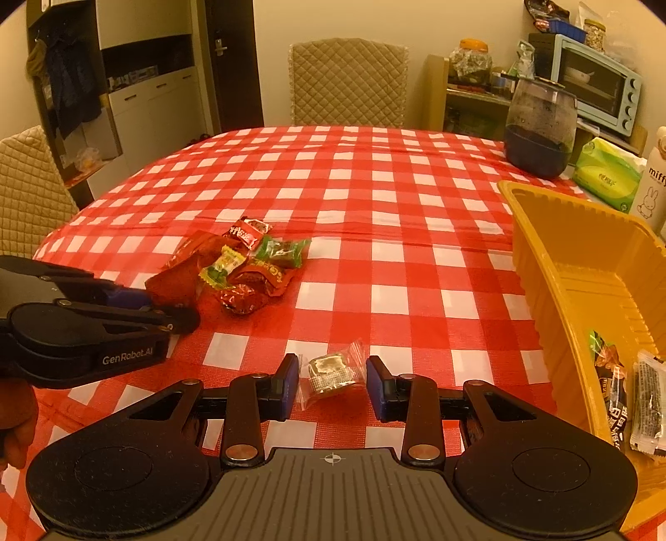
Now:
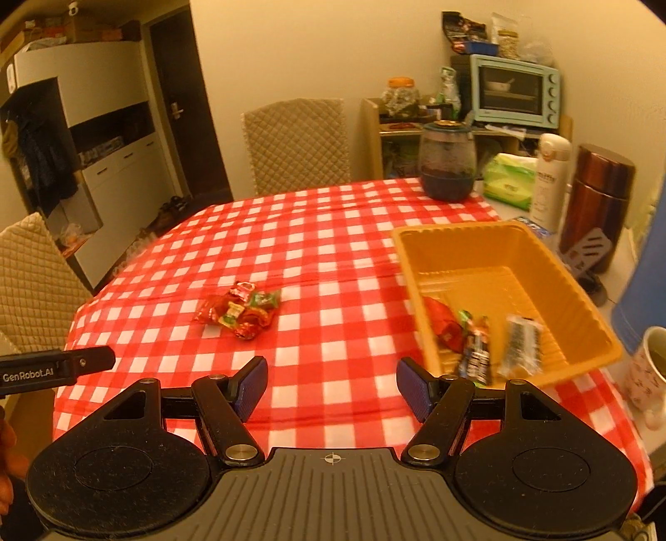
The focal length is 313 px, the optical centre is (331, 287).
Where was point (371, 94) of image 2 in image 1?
[438, 52]
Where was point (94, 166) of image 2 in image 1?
[122, 91]
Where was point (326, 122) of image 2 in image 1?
[385, 69]
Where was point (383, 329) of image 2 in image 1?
[474, 337]
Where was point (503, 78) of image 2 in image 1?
[585, 68]
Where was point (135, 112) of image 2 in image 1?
[176, 44]
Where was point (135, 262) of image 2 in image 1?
[125, 183]
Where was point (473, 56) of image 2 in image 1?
[558, 36]
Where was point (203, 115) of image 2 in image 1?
[248, 55]
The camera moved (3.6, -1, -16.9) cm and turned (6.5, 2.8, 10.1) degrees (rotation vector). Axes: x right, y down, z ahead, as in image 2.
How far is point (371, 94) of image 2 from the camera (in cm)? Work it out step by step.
Match in image 1: (438, 52)
Lens distortion: too large to triangulate
Depth: about 124.8 cm
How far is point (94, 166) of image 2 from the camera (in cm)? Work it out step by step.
Match in image 1: (122, 91)
Lens distortion: too large to triangulate
Depth: about 174.1 cm
